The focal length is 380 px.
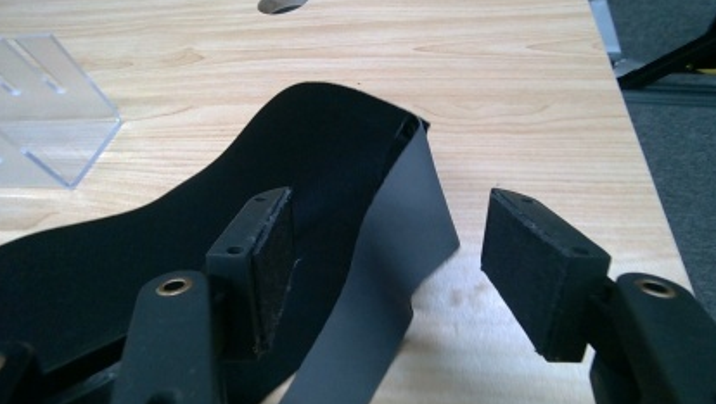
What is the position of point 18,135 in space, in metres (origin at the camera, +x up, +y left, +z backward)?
(0.049, 0.249, -0.274)

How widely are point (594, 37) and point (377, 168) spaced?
0.579 feet

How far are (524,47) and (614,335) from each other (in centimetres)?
23.5

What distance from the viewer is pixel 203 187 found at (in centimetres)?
21.9

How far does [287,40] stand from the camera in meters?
0.306

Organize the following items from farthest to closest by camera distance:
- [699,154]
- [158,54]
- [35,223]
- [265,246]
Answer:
1. [699,154]
2. [158,54]
3. [35,223]
4. [265,246]

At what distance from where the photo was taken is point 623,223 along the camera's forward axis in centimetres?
16.8

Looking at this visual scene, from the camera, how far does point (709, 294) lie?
0.752 meters

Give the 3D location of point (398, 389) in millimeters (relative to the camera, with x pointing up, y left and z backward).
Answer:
(-72, -16, -144)

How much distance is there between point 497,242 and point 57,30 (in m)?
0.490

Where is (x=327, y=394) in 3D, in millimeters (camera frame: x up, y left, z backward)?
(-75, 12, -145)

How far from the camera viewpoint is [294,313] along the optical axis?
0.166 m

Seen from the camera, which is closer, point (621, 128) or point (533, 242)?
point (533, 242)

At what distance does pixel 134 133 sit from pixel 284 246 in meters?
0.223

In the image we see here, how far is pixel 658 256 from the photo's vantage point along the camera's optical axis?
157 mm

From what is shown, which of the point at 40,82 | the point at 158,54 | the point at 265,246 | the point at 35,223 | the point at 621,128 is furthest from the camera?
the point at 158,54

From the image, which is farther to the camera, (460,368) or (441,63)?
(441,63)

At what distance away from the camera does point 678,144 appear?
97.7cm

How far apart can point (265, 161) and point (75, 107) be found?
15.9cm

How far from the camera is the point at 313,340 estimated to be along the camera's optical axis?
0.158 meters

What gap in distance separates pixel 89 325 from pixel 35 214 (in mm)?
100

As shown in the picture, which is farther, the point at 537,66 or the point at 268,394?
the point at 537,66

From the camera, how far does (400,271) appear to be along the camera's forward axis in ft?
0.532
